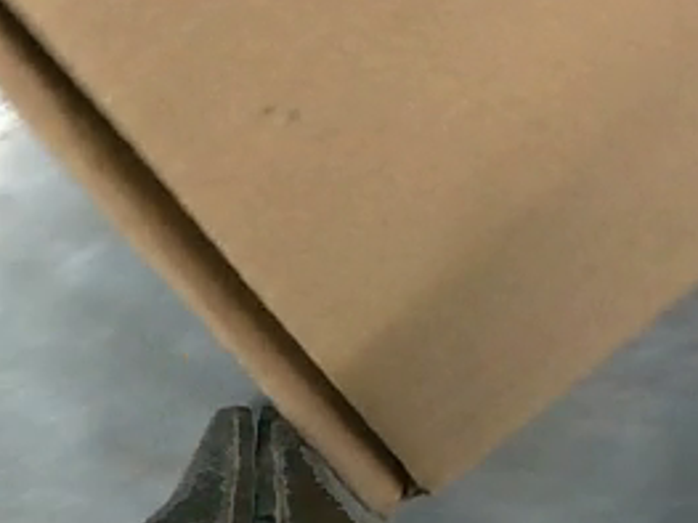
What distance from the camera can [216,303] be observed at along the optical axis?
133 mm

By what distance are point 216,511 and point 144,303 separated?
0.058 meters

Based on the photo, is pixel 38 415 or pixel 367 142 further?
pixel 38 415

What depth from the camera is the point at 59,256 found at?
0.155 meters

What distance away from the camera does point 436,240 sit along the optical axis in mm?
132

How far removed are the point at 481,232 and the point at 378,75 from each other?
0.023 meters

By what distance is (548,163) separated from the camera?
133 millimetres

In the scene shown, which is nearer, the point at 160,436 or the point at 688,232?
the point at 688,232

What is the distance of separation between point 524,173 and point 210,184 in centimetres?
3.9

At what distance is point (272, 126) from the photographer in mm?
128

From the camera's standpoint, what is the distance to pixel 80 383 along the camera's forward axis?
0.156 metres

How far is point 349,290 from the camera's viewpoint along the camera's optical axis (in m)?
0.131

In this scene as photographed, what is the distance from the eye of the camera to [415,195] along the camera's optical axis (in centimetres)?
13.1

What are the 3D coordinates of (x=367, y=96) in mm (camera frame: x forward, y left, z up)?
(129, -2, 20)

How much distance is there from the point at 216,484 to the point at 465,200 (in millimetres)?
47

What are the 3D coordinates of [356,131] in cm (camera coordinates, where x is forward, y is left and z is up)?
(12.9, -0.1, 1.6)

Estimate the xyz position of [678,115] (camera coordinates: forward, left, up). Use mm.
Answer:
(134, -41, 18)

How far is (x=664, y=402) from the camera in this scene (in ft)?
0.530

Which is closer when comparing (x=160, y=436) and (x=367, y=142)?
(x=367, y=142)
